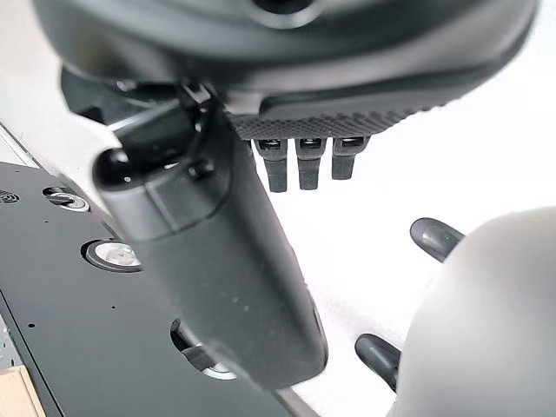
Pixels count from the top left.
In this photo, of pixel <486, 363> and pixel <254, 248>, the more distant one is pixel <486, 363>.
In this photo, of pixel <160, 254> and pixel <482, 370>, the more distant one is pixel <482, 370>.
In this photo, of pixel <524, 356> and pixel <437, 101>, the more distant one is pixel <524, 356>.
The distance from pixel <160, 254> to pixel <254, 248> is 25 millimetres.
